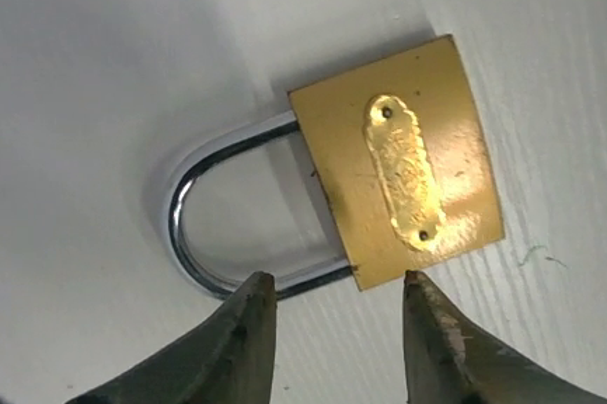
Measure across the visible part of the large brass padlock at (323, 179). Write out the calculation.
Actual size ≈ 6.4 cm
Edge pixels: (292, 92), (363, 290)
Size in pixels = √((363 - 292)² + (290 - 92)²) = 210 px
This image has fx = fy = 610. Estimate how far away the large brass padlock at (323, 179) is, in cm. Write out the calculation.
Distance from the camera = focal length × actual size / size in pixels = 610 × 6.4 / 210 = 18.6 cm
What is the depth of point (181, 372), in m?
0.09
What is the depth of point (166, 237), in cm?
18.9
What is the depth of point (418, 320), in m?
0.11
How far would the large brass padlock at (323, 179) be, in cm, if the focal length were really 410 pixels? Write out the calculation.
Distance from the camera = focal length × actual size / size in pixels = 410 × 6.4 / 210 = 12.5 cm
